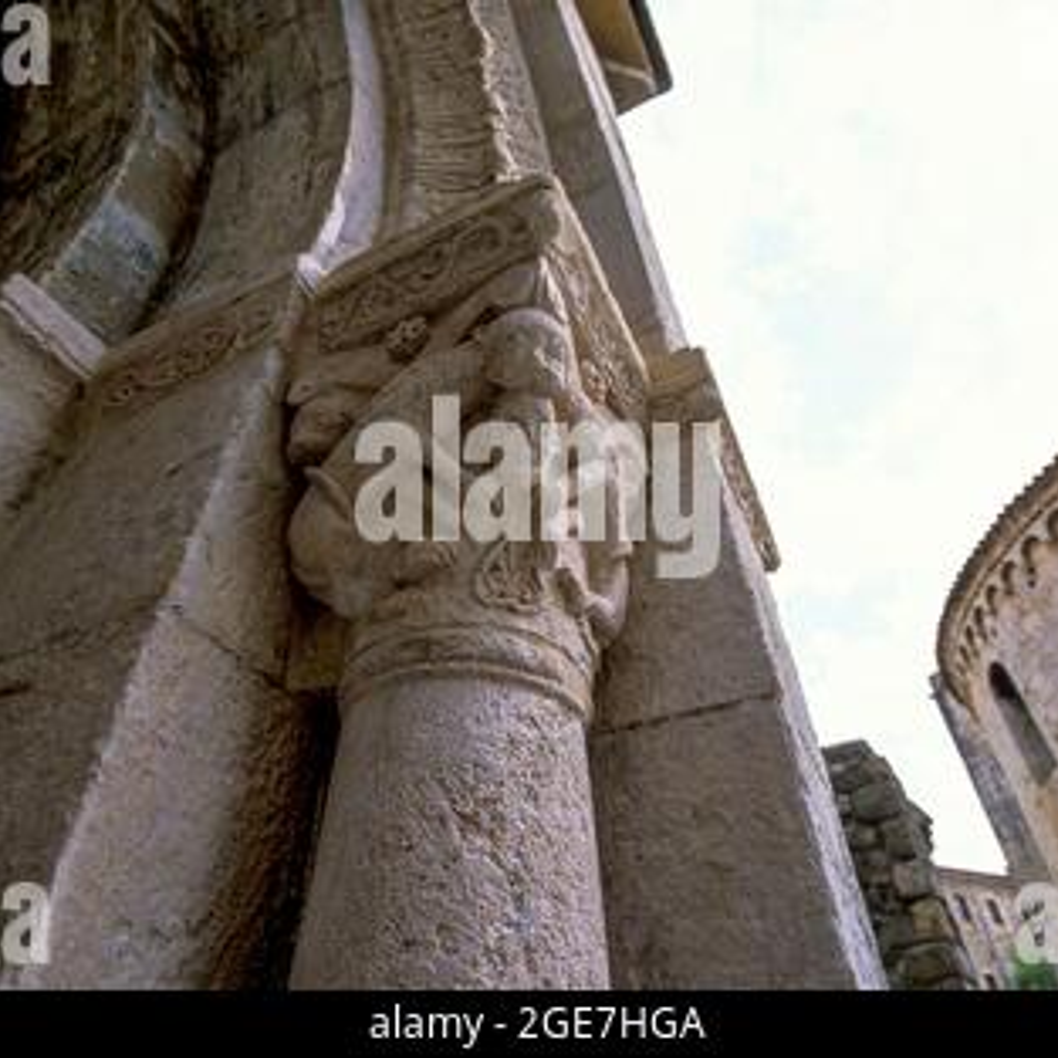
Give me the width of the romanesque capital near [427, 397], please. 33.2 cm
